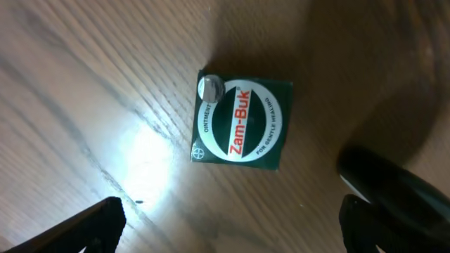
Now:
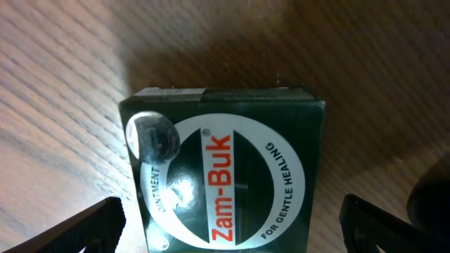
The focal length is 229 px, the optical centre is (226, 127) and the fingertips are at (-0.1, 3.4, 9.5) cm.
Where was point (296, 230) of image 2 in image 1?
[275, 151]
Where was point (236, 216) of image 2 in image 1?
[245, 138]
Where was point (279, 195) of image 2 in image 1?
[268, 127]
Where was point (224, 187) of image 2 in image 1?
[242, 119]
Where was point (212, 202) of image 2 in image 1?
[234, 127]
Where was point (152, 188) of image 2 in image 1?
[204, 116]
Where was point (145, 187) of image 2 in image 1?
[200, 115]
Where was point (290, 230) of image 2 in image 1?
[272, 150]
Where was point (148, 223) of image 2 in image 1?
[195, 139]
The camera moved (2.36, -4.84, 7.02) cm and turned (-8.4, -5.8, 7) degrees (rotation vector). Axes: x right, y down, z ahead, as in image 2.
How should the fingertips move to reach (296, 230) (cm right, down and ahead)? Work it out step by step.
Same point in image 1: (275, 151)
Lens distortion: small
Corrected for the turn = (275, 151) rotated by (8.4, 5.8, -7) degrees = (300, 110)
Disparity in y = 110 - 230 = -120 px
Pixels from centre = 110 - 127 = -17 px
Depth = (focal length · move down - pixels from centre · move ahead) / disparity = (229 · (-4.84) - (-17) · 7.02) / (-120) = (-1108.36 - (-119.34)) / (-120) = -989.02 / (-120) = 8.2 cm
Right of the camera = (x - centre x) · depth / focal length = (296 - 226) · 8.2 / 229 = 2.5 cm
Down from the camera = (y - centre y) · depth / focal length = (230 - 127) · 8.2 / 229 = 3.7 cm
Offset = (right, down, depth) - fingertips = (2.5, 3.7, 8.2) - (-0.1, 3.4, 9.5) = (2.6, 0.3, -1.3) cm
Between the fingers? maybe
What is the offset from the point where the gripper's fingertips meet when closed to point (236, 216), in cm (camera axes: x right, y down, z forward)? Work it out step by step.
Same point in image 1: (245, 138)
Lens distortion: small
Corrected for the turn = (245, 138) rotated by (8.4, 5.8, -7) degrees = (268, 100)
Disparity in y = 100 - 216 = -116 px
Pixels from centre = 100 - 127 = -27 px
Depth = (focal length · move down - pixels from centre · move ahead) / disparity = (229 · (-4.84) - (-27) · 7.02) / (-116) = (-1108.36 - (-189.54)) / (-116) = -918.82 / (-116) = 7.9 cm
Right of the camera = (x - centre x) · depth / focal length = (236 - 226) · 7.9 / 229 = 0.3 cm
Down from the camera = (y - centre y) · depth / focal length = (216 - 127) · 7.9 / 229 = 3.1 cm
Offset = (right, down, depth) - fingertips = (0.3, 3.1, 7.9) - (-0.1, 3.4, 9.5) = (0.4, -0.3, -1.6) cm
Between the fingers? yes
